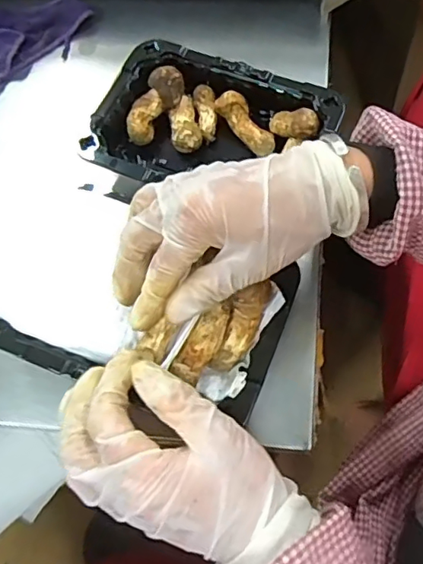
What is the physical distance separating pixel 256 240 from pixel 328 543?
0.159 meters

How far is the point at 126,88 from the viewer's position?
0.428 metres

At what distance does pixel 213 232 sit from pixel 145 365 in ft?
0.272

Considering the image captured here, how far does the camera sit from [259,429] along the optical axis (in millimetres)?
373

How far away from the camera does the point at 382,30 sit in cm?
88.6

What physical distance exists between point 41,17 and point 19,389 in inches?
13.43

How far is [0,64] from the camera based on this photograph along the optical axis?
478mm

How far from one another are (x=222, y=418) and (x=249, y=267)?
83 millimetres

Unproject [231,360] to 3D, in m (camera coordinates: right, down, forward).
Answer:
(0.015, 0.047, 0.349)

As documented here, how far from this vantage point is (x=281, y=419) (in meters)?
0.374

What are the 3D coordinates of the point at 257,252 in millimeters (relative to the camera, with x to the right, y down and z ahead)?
(27, -17, 289)

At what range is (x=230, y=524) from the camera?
0.288 m

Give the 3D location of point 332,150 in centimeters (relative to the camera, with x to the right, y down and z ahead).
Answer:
(6.9, -7.5, 28.6)

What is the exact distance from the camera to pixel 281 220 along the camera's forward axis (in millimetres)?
282

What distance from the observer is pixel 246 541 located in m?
0.289

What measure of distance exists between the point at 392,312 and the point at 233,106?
316 millimetres

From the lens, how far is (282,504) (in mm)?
300

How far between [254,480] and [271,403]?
88 millimetres
